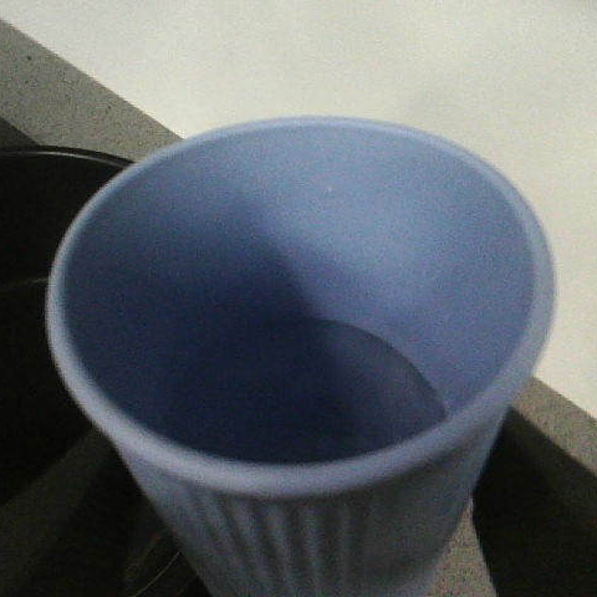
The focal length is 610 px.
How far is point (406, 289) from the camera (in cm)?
14.5
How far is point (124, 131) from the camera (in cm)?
53.7
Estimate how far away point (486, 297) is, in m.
0.119
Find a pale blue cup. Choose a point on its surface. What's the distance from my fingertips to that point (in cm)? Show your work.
Where the fingertips would meet: at (313, 450), depth ≈ 11.7 cm
Pale blue cup: at (372, 226), depth ≈ 14.3 cm
Ahead = object depth - fingertip depth = 14.3 - 11.7 = 2.6 cm
Right of the fingertips ≈ 1.4 cm
Down from the fingertips ≈ -4.6 cm
Straight-line distance = √(ahead² + right² + down²) = √(2.6² + 1.4² + (-4.6)²) = 5.5 cm
